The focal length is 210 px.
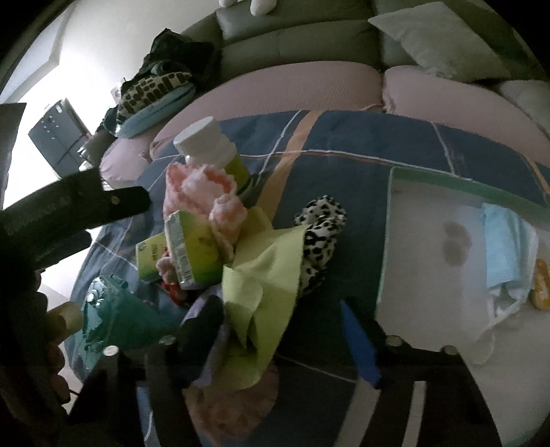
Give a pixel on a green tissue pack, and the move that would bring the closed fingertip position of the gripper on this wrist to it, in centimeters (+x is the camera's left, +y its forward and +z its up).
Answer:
(193, 251), offset (6.7, 2.4, 3.0)

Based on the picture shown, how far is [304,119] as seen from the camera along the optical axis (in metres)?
0.299

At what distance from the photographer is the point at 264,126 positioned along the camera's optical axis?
0.327m

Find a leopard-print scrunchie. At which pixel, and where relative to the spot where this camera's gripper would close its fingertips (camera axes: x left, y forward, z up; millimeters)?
(321,241), offset (-26, 1, 38)

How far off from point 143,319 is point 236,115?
46.0 cm

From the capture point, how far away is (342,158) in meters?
0.221

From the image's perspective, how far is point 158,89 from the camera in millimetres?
644

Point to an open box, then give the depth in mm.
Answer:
(430, 248), 142 mm

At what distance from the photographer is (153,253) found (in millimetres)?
200

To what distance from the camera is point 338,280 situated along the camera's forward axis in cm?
15.7

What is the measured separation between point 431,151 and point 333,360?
0.257 meters

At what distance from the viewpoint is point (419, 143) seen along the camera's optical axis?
0.207 m

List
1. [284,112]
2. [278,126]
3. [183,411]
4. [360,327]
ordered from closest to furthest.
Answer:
[183,411], [360,327], [278,126], [284,112]

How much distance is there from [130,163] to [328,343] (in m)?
1.037

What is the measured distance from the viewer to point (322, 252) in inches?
5.15

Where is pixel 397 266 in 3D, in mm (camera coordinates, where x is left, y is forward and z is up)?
(-92, 145, -18)

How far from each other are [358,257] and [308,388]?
0.107 meters

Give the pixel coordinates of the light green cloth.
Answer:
(265, 272)

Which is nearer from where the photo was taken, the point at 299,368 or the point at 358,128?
the point at 299,368

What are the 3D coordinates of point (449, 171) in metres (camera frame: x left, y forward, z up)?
(-0.194, 0.172, 0.081)

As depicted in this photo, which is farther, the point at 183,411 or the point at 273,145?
the point at 273,145
